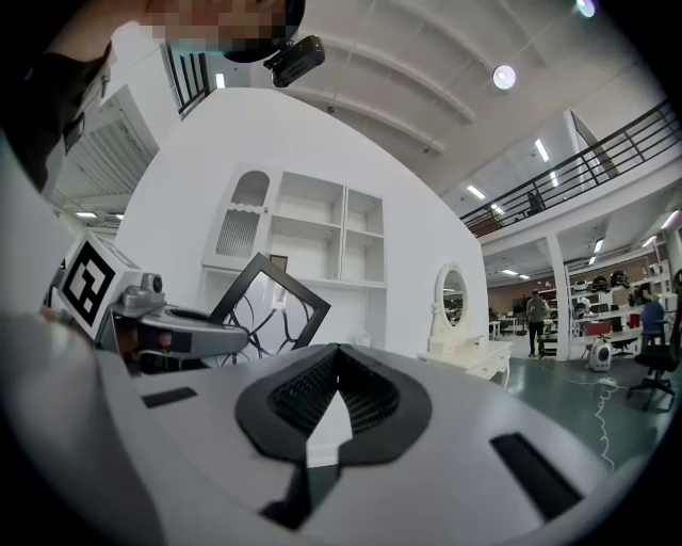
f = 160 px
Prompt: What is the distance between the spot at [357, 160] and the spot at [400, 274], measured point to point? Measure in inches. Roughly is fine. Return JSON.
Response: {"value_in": 45}

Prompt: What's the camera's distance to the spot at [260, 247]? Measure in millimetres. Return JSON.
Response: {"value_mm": 720}

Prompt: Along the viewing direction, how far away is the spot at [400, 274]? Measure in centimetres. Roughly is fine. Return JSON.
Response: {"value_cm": 126}

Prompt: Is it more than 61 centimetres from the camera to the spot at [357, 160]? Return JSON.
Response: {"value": true}

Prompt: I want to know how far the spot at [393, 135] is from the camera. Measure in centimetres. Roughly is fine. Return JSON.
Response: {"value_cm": 366}

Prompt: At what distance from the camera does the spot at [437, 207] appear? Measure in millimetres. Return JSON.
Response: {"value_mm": 1648}

